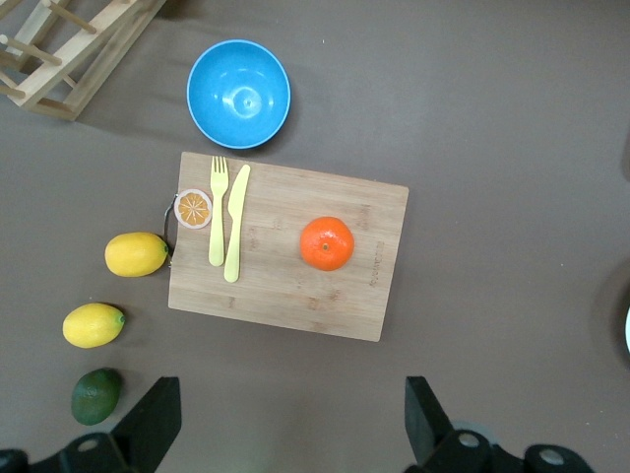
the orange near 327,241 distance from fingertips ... 13.4 inches
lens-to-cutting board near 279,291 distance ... 22.6 inches
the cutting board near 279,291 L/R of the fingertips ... left
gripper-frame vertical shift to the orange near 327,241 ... up 1.2 inches
